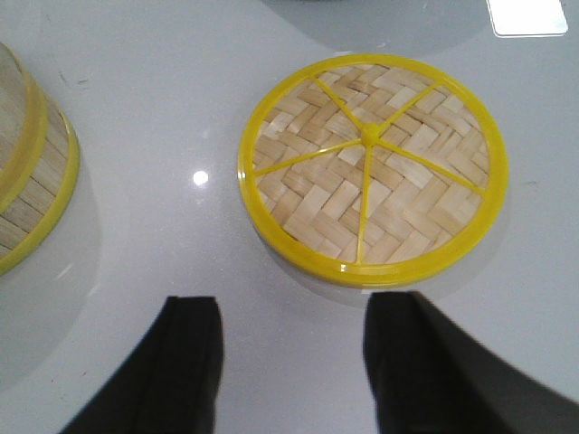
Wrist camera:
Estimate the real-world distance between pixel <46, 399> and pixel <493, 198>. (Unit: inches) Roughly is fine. Pixel <46, 399> and pixel <493, 198> are 14 in apart.
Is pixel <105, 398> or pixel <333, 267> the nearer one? Weighing pixel <105, 398> against pixel <333, 267> for camera distance, the nearer is pixel <105, 398>.
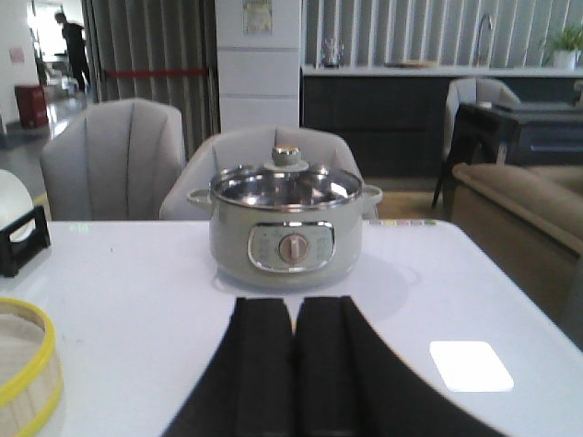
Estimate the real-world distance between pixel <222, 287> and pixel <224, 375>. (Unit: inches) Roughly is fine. Pixel <222, 287> and pixel <224, 375> are 24 in apart.
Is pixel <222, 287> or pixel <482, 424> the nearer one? Weighing pixel <222, 287> against pixel <482, 424> for camera distance, the nearer is pixel <482, 424>.
